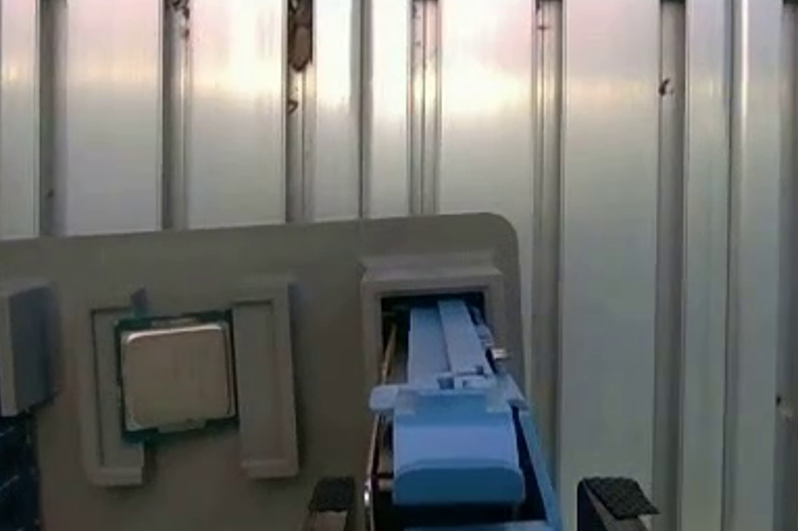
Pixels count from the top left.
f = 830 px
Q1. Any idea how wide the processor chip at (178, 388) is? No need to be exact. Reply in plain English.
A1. Maybe 3 centimeters.

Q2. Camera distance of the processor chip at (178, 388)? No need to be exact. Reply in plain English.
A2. 25 centimeters or so.

